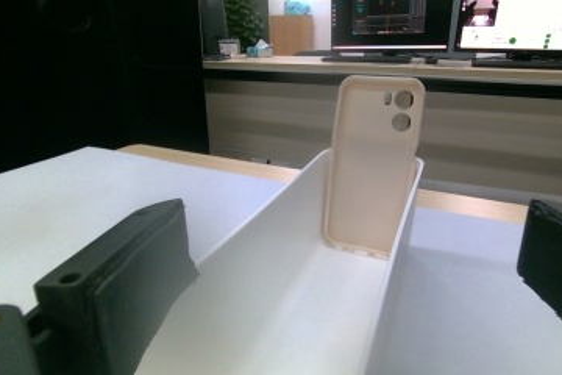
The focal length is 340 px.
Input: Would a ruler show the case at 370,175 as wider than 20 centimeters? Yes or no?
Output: no
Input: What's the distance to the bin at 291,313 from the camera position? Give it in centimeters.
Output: 27.0 centimeters
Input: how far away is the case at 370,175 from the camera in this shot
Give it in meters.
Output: 0.333 meters
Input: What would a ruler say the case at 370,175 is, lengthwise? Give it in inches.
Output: 6.7 inches
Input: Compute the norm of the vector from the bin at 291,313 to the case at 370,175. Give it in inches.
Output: 5.8 inches
